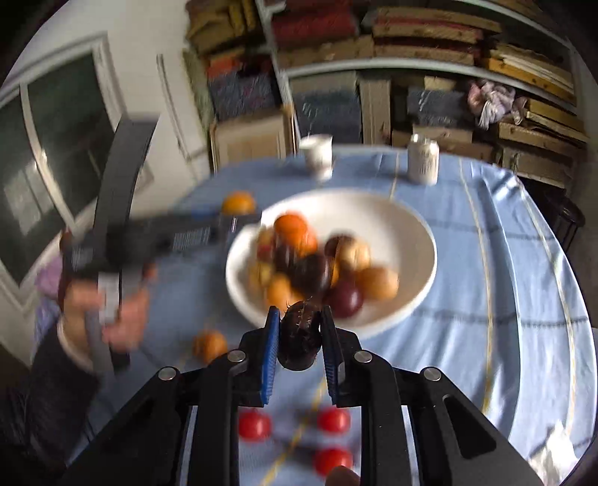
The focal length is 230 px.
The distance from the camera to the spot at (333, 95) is 105.8 centimetres.
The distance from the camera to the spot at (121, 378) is 20.6 centimetres.
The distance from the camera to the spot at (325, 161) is 46.4 centimetres.
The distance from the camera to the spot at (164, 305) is 29.6 centimetres.
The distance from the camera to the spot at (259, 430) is 14.0 centimetres.
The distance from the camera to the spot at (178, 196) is 135.2 centimetres.
